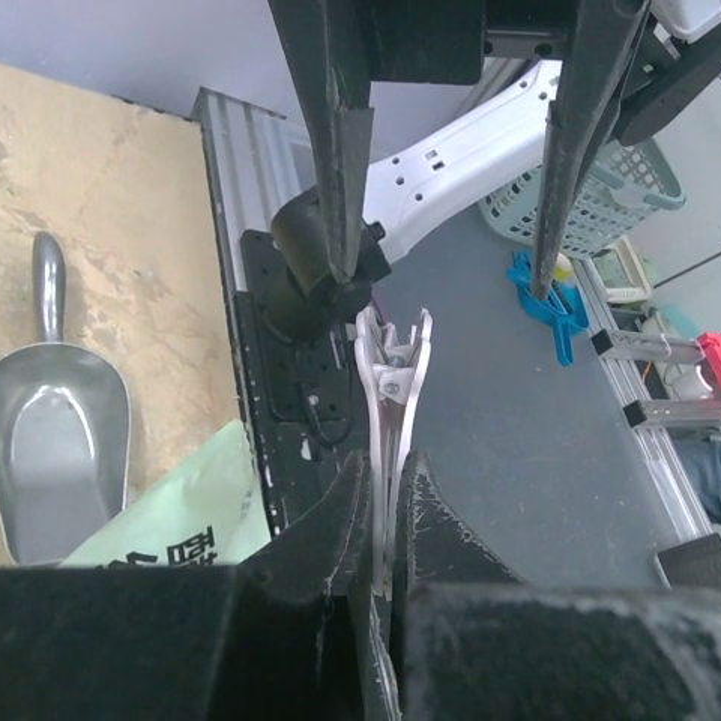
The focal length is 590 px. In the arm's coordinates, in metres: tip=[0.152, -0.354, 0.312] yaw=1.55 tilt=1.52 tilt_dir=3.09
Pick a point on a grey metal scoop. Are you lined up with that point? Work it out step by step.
Grey metal scoop: pixel (54, 406)
Spot straight below the gripper: (148, 672)
Gap right in the image ≈ -0.103 m
Gap up in the image ≈ 0.147 m
Image right, in the arm's axes = (cos(yaw), sin(yaw)) = (cos(1.55), sin(1.55)) = (0.021, 1.000)
Image up, in the arm's axes = (-sin(yaw), cos(yaw)) = (-1.000, 0.021)
Move = gap right · image right + gap up · image up = -0.103 · (0.021, 1.000) + 0.147 · (-1.000, 0.021) = (-0.149, -0.100) m
Target = tip + move = (0.152, -0.354) + (-0.149, -0.100) = (0.003, -0.454) m
Distance to move = √((-0.149)² + (-0.100)²) = 0.179 m
Lined up (within 0.02 m)? 0.179 ≥ 0.02, so no
